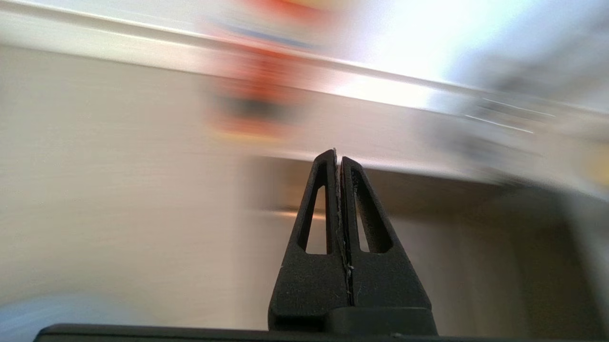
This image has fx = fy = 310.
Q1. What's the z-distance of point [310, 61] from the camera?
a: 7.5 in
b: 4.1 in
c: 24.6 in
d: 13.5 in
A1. d

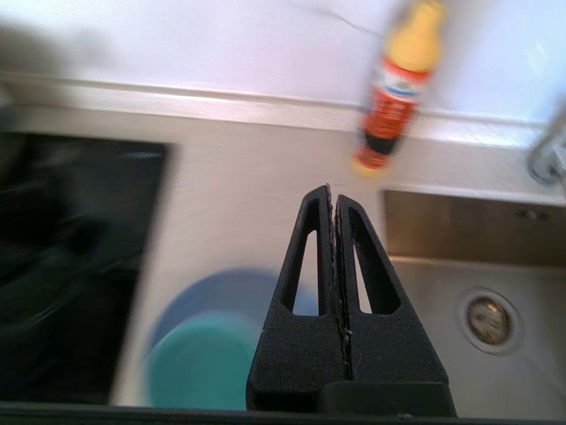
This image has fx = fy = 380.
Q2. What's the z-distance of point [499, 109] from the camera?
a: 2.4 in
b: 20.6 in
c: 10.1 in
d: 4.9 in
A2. b

